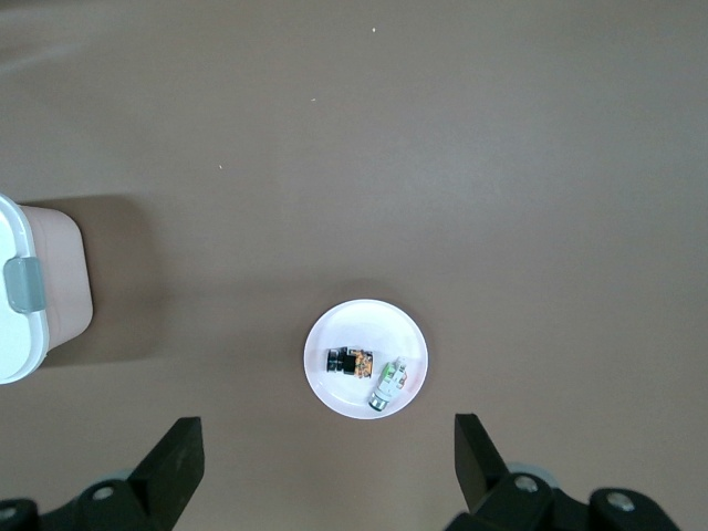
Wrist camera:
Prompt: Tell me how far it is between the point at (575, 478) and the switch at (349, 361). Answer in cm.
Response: About 40.8 cm.

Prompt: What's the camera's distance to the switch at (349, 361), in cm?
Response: About 63.1 cm.

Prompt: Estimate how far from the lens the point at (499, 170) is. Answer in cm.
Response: About 62.0 cm.

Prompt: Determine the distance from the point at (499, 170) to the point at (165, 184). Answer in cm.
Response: About 49.5 cm.

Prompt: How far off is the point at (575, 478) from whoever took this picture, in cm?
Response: About 66.8 cm.

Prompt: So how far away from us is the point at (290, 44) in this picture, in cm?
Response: About 61.1 cm.

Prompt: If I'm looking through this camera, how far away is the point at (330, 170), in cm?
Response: About 62.8 cm.

